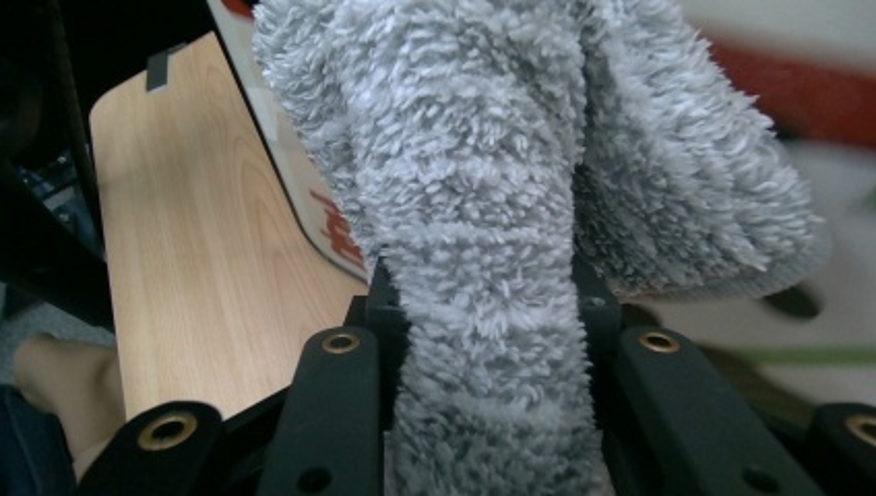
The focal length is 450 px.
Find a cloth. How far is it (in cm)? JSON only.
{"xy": [486, 311], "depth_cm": 6.9}
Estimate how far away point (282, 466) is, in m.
0.049
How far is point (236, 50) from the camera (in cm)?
17.2
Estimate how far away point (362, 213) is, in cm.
8.3
